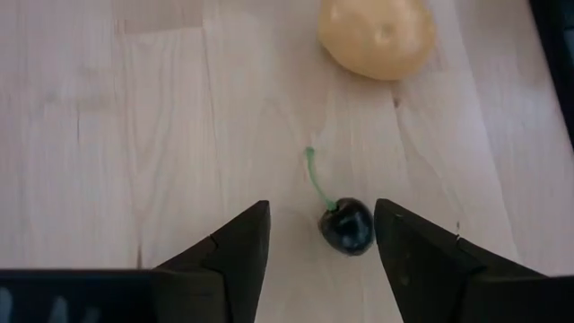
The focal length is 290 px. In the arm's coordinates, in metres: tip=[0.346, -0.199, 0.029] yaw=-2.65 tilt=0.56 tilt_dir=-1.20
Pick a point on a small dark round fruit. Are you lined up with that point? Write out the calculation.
Small dark round fruit: at (345, 223)
Where the gripper would land: (305, 217)
Gap right in the image ≈ 0.016 m
Gap up in the image ≈ -0.003 m
Image right, in the arm's axes = (cos(yaw), sin(yaw)) = (cos(-2.65), sin(-2.65)) = (-0.882, -0.472)
Image up, in the arm's axes = (-sin(yaw), cos(yaw)) = (0.472, -0.882)
Move = gap right × image right + gap up × image up = 0.016 × (-0.882, -0.472) + (-0.003) × (0.472, -0.882) = (-0.016, -0.005) m
Target = tip + move = (0.346, -0.199) + (-0.016, -0.005) = (0.330, -0.204) m
Distance to move = √((-0.016)² + (-0.005)²) = 0.017 m
Lined up (within 0.02 m)? 0.017 < 0.02, so yes
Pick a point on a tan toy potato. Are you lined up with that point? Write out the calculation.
Tan toy potato: at (378, 32)
Where the gripper would land: (305, 217)
Gap right in the image ≈ 0.028 m
Gap up in the image ≈ 0.078 m
Image right, in the arm's axes = (cos(yaw), sin(yaw)) = (cos(-2.65), sin(-2.65)) = (-0.882, -0.472)
Image up, in the arm's axes = (-sin(yaw), cos(yaw)) = (0.472, -0.882)
Move = gap right × image right + gap up × image up = 0.028 × (-0.882, -0.472) + 0.078 × (0.472, -0.882) = (0.012, -0.082) m
Target = tip + move = (0.346, -0.199) + (0.012, -0.082) = (0.358, -0.281) m
Distance to move = √(0.012² + (-0.082)²) = 0.083 m
Lined up (within 0.02 m)? 0.083 ≥ 0.02, so no
